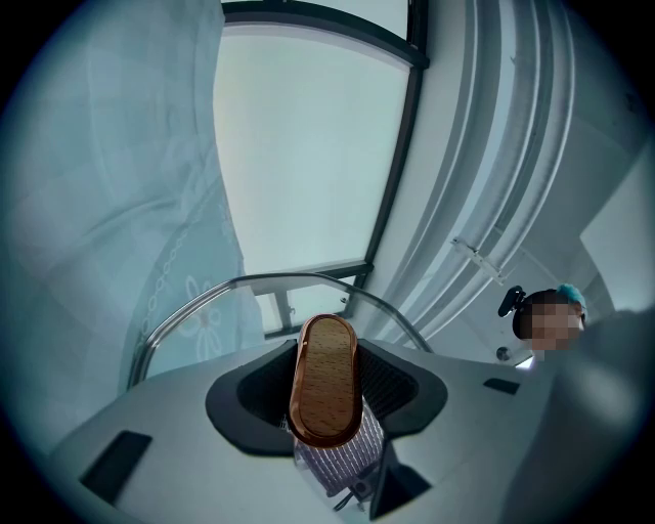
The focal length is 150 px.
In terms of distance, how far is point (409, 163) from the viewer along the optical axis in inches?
34.40

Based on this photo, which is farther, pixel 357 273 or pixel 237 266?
pixel 357 273

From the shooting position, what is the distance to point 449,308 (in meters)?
0.97

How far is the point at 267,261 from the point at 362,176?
910 millimetres

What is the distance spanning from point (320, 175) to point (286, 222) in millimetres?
370

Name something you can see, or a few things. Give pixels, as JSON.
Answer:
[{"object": "scrubber", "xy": [342, 461]}]

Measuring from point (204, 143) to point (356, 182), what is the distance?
901 millimetres

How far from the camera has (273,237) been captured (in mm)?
1010

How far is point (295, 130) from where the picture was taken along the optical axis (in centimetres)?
64.4

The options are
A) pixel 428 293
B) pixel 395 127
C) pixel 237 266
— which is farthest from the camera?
pixel 428 293

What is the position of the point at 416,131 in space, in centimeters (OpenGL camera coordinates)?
(57.7, 87.4, -74.3)

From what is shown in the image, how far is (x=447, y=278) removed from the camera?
3.174ft

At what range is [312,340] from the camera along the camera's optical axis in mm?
96

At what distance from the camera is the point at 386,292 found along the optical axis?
4.487 ft

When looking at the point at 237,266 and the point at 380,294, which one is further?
the point at 380,294

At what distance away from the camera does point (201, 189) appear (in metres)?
0.26

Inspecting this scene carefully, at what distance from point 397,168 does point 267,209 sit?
917 mm

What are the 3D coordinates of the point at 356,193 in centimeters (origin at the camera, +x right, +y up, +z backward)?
(20.1, 49.5, -101.6)
